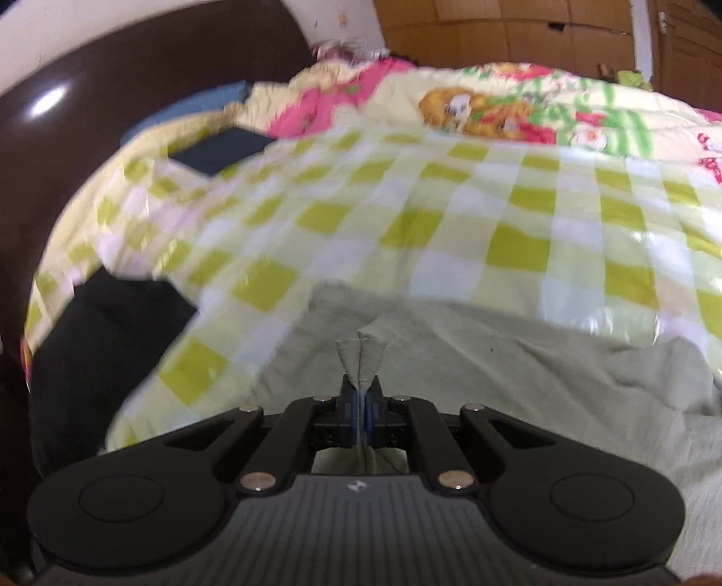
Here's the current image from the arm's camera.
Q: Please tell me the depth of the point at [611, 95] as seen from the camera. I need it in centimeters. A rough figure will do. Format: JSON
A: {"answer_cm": 58}
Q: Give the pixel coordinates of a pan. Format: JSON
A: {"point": null}
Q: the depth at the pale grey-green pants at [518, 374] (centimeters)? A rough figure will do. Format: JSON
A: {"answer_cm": 20}
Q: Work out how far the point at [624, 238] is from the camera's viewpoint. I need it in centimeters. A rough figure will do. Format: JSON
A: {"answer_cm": 27}
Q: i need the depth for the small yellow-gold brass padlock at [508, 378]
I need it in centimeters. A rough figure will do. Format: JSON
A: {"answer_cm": null}
